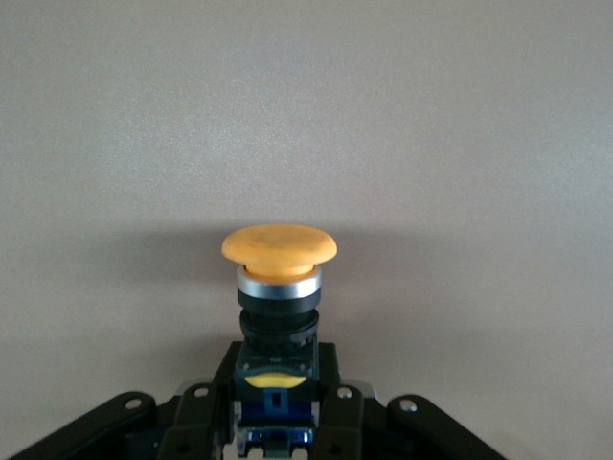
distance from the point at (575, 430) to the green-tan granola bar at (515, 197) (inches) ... not visible
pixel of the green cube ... no green cube in view
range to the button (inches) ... 5.5
